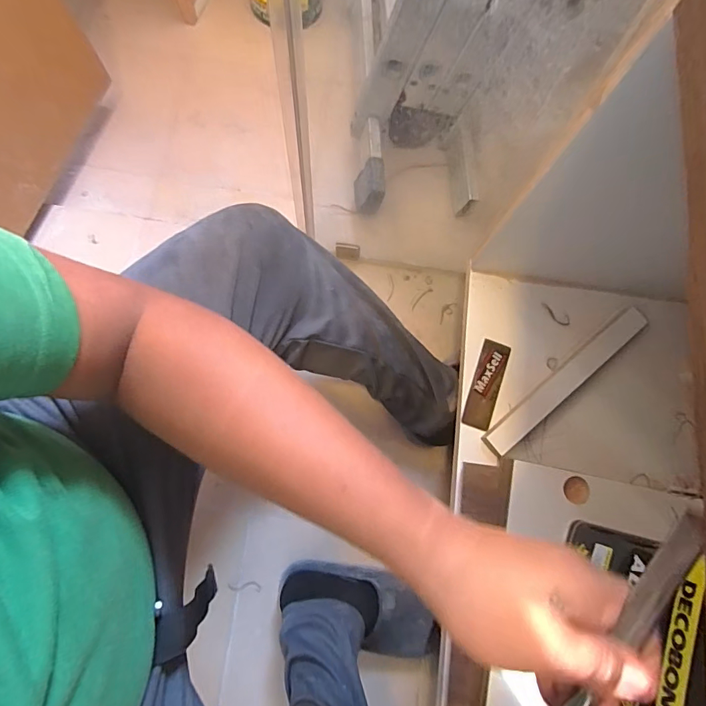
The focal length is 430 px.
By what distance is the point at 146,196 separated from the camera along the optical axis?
853 millimetres

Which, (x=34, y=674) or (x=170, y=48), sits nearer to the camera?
(x=34, y=674)

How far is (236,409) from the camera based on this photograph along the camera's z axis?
0.255 metres

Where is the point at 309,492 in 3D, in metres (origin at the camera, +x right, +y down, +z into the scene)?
(-0.025, 0.080, 0.245)

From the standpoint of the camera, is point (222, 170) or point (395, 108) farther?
point (222, 170)

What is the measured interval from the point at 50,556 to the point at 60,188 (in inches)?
31.52

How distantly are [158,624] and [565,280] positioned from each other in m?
0.666

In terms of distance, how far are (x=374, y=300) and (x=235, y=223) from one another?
21.3cm

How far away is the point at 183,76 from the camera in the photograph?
92.8 centimetres

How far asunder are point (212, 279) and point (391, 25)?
19.50 inches

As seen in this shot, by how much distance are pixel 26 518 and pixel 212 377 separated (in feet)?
0.403

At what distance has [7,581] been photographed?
0.725ft

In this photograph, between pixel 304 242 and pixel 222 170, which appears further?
pixel 222 170

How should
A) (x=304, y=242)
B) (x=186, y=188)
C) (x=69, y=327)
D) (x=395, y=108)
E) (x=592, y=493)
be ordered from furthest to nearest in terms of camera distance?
(x=186, y=188), (x=395, y=108), (x=592, y=493), (x=304, y=242), (x=69, y=327)

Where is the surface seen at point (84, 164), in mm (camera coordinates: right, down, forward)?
(-532, -373, 848)

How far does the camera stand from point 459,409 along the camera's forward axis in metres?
0.627

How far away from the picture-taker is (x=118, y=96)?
0.884 m

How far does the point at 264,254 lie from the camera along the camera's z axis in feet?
1.455

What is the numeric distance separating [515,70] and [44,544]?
1.688 feet

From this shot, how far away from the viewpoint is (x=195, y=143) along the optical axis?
885 mm

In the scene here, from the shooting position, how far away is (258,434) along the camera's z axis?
0.251 m

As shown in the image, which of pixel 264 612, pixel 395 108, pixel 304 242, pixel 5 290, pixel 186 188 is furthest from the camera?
pixel 186 188

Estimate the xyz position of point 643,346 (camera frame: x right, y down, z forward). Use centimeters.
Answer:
(43.8, -1.0, 64.5)
